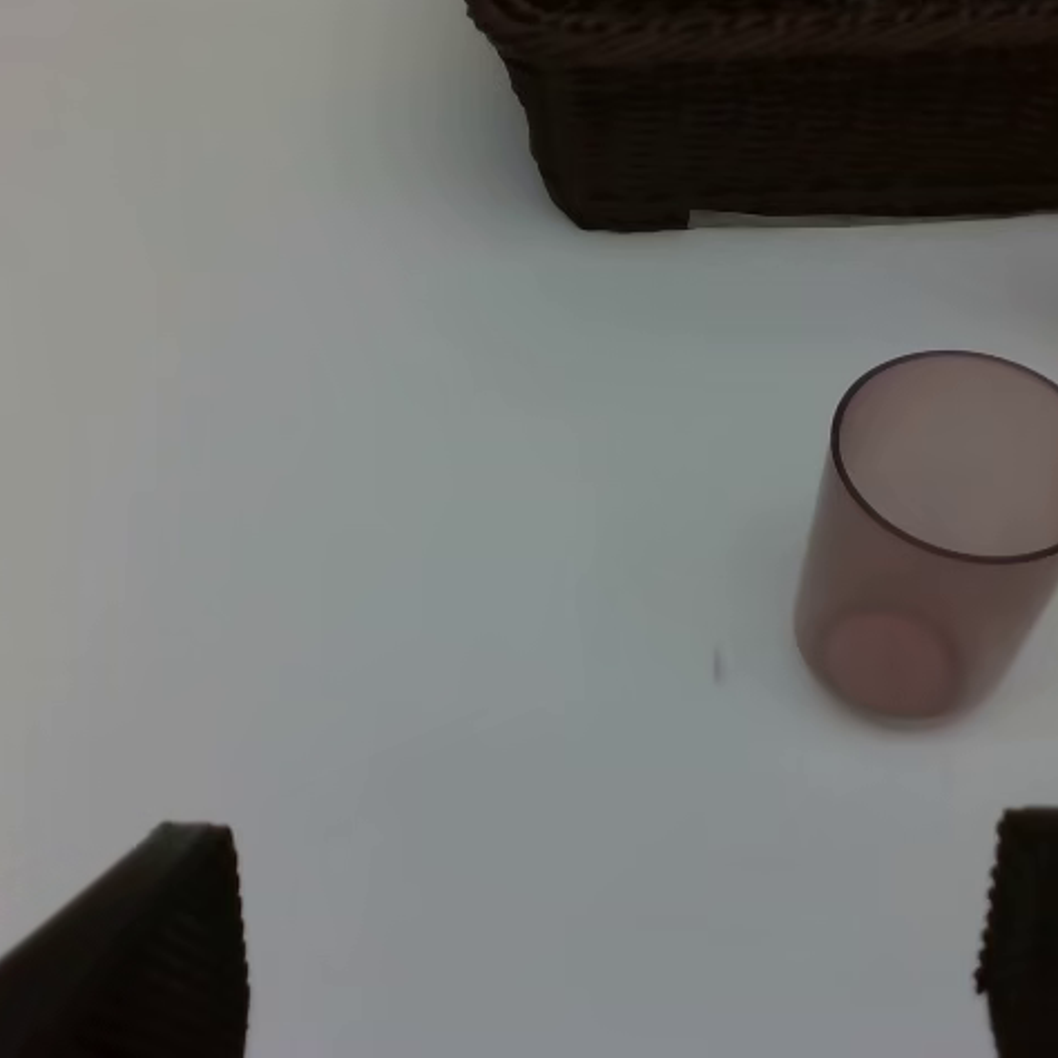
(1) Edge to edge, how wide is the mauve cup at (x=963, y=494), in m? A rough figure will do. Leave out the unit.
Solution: 0.06
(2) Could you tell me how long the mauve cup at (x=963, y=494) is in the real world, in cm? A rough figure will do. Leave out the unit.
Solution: 11
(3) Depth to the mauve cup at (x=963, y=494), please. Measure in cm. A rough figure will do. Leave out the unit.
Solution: 38
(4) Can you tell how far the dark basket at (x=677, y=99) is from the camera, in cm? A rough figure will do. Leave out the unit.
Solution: 47
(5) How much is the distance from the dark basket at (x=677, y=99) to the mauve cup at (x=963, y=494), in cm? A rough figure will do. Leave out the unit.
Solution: 18
